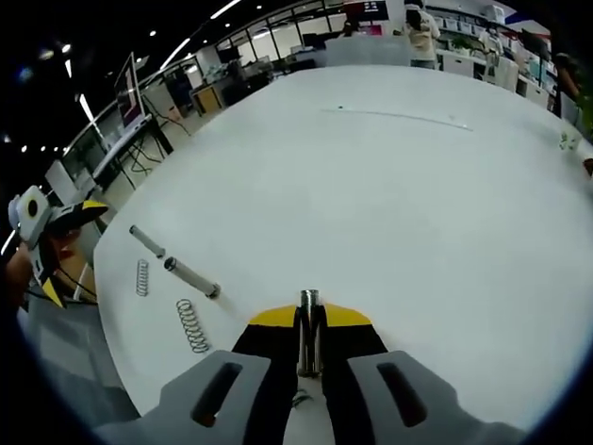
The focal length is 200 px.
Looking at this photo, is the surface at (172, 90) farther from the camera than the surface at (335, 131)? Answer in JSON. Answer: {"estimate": true}
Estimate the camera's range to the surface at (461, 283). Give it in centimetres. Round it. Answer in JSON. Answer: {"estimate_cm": 11}
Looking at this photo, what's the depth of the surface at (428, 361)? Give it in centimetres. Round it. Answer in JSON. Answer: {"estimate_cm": 8}
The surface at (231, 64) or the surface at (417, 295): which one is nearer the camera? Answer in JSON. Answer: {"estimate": "surface at (417, 295)"}
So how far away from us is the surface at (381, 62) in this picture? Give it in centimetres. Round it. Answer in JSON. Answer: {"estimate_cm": 67}
